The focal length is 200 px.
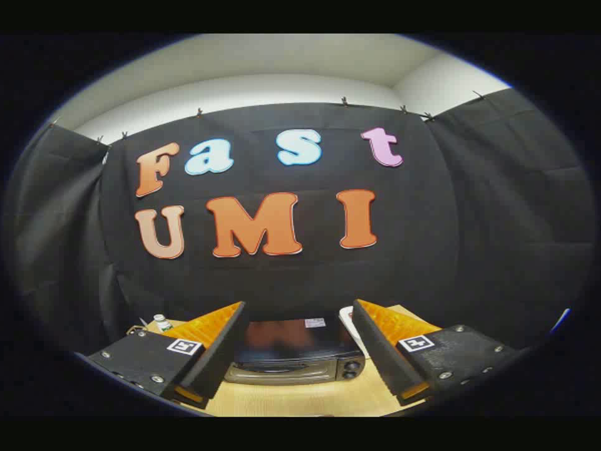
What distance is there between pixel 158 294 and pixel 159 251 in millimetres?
274

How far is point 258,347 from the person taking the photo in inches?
14.95

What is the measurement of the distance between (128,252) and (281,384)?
1060mm

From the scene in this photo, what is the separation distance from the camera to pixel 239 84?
101.5cm

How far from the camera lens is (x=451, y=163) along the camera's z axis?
0.867m

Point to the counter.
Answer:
(295, 398)

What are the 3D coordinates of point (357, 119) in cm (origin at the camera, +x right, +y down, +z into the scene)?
(29.5, -62.9, 90.0)

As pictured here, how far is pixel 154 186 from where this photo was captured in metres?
0.830

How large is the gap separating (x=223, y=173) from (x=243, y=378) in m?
0.889

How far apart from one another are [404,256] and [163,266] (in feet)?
3.907

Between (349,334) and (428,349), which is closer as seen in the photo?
(428,349)

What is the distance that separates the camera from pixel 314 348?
36.9 cm

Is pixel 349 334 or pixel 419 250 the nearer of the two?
pixel 349 334

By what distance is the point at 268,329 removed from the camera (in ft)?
1.585

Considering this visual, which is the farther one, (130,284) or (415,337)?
(130,284)

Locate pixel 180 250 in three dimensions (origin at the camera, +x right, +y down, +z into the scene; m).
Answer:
(-0.570, 0.132, 0.849)

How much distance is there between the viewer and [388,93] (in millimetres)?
1110

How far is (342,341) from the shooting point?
0.392 m
